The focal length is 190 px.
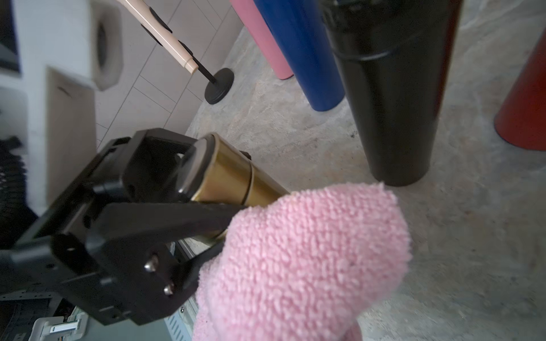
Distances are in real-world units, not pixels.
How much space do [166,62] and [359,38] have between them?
0.70 meters

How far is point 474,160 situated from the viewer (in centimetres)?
21.5

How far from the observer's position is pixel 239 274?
5.5 centimetres

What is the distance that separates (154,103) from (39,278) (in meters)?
0.67

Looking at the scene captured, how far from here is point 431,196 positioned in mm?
226

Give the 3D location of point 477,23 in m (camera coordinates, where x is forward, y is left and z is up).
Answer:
(0.260, -0.288, 0.199)

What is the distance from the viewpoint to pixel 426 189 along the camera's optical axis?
9.07 inches

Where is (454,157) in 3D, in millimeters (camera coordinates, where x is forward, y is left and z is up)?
(226, -224, 26)

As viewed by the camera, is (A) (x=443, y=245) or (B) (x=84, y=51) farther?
(A) (x=443, y=245)

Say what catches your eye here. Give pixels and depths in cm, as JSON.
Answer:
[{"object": "tilted gold thermos", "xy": [233, 174], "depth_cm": 11.7}]

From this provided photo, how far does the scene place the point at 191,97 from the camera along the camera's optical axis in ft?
2.31

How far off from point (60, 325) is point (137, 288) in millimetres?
789

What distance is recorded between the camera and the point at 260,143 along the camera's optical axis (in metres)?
0.42

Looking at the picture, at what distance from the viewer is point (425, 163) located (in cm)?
21.3

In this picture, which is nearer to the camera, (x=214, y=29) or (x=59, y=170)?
(x=59, y=170)

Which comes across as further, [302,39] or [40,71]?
[302,39]

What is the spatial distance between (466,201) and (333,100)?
218mm

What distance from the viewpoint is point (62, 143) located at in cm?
9.3
